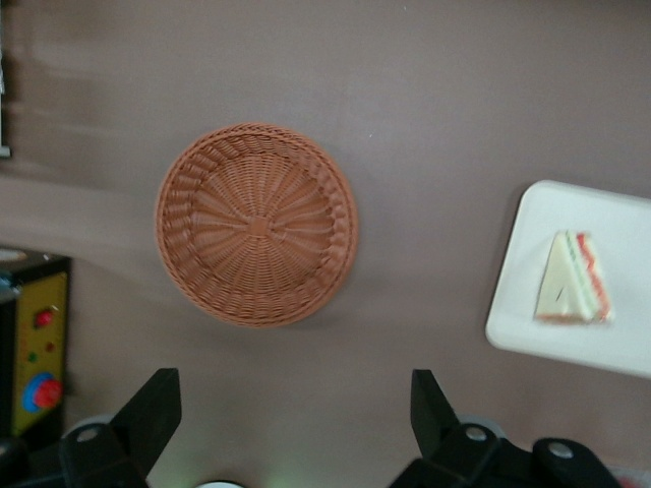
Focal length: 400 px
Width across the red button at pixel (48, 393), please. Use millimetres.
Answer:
Approximately 41 millimetres.
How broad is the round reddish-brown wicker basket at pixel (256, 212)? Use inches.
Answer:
About 11.4 inches, judging by the image.
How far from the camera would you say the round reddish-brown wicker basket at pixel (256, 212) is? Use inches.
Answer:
Its depth is about 23.7 inches.
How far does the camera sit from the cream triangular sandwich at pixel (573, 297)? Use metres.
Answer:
That's 0.614 metres.
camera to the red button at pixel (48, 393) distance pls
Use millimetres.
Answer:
Its depth is about 614 millimetres.
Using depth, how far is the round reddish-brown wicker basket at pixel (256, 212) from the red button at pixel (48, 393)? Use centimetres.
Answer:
Roughly 43.3 centimetres in a straight line.
